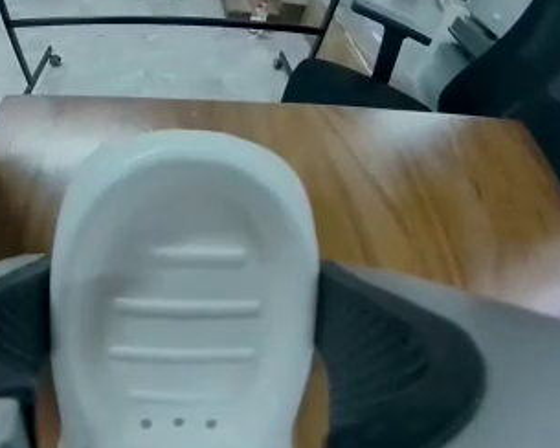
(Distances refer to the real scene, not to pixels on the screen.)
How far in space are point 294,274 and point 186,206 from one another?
0.117ft

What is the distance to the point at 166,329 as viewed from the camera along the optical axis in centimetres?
7.6

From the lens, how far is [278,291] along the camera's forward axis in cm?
8.4

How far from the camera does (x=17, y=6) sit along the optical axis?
912 millimetres

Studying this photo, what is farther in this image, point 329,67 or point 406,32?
point 329,67

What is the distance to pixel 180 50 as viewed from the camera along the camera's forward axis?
1235 mm

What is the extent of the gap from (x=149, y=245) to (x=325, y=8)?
68.31 inches

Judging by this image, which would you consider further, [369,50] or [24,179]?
[369,50]

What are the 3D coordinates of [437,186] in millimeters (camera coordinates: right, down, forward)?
(120, -21, 214)

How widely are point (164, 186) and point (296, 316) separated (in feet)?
0.173

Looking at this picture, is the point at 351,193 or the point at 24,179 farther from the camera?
the point at 351,193

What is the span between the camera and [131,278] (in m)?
0.070

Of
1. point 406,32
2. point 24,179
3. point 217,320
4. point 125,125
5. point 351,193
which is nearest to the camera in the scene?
point 217,320

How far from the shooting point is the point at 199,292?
0.077 meters

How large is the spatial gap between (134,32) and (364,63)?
1278 millimetres

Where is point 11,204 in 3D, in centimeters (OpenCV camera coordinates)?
(-14.0, 0.1, 10.8)

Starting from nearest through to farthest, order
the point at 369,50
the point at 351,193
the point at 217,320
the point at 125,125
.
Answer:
the point at 217,320, the point at 125,125, the point at 351,193, the point at 369,50

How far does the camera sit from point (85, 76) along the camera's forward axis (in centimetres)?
99.7

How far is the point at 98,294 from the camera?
6.8 cm

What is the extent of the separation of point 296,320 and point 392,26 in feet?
2.660

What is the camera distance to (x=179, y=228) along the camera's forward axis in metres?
0.071

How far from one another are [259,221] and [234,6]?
72.34 inches

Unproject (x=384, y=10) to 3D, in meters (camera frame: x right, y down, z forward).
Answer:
(0.334, -0.543, 0.636)
